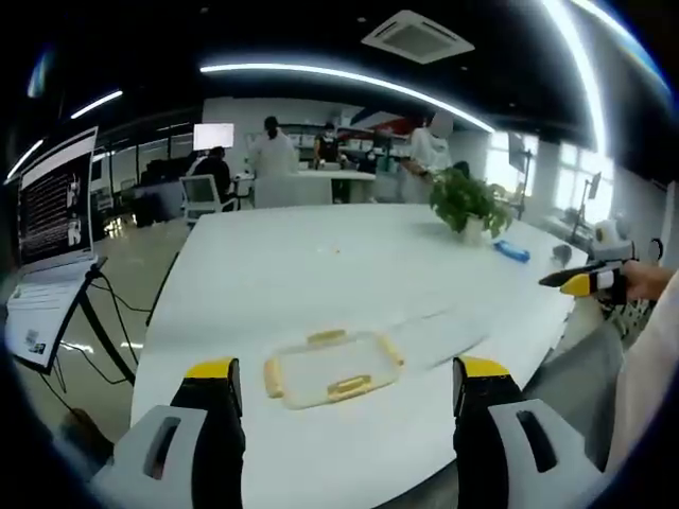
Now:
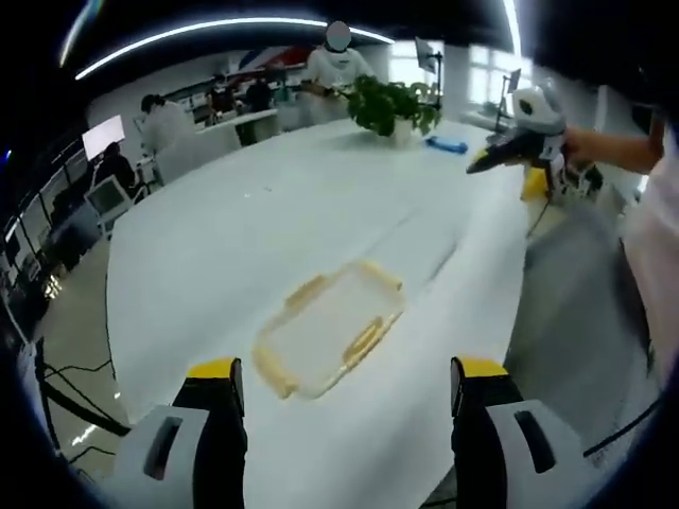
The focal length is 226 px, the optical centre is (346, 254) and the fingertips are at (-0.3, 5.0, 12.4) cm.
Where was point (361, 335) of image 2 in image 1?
[347, 380]
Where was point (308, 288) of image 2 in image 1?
[328, 335]
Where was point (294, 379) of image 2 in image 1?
[284, 389]
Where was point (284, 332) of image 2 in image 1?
[295, 358]
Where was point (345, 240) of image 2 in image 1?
[378, 312]
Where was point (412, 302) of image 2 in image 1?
[406, 378]
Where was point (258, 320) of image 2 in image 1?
[280, 342]
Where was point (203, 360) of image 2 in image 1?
[212, 357]
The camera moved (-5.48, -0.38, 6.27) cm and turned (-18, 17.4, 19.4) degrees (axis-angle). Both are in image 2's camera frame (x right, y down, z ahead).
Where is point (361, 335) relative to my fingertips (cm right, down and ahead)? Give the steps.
Same point in image 1: (347, 380)
Lens distortion: too large to triangulate
Estimated depth ≈ 21.8 cm
Right of the camera ≈ 1.5 cm
Down from the camera ≈ 8.2 cm
From the fingertips = (right, down, depth) - fingertips = (1.5, 8.2, 21.8) - (-0.3, 5.0, 12.4) = (1.8, 3.2, 9.4) cm
Between the fingers? no
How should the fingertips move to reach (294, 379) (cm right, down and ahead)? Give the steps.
Same point in image 1: (284, 389)
Lens distortion: too large to triangulate
Estimated depth ≈ 21.1 cm
Right of the camera ≈ -5.6 cm
Down from the camera ≈ 13.5 cm
From the fingertips = (right, down, depth) - fingertips = (-5.6, 13.5, 21.1) - (-0.3, 5.0, 12.4) = (-5.3, 8.5, 8.7) cm
Between the fingers? no
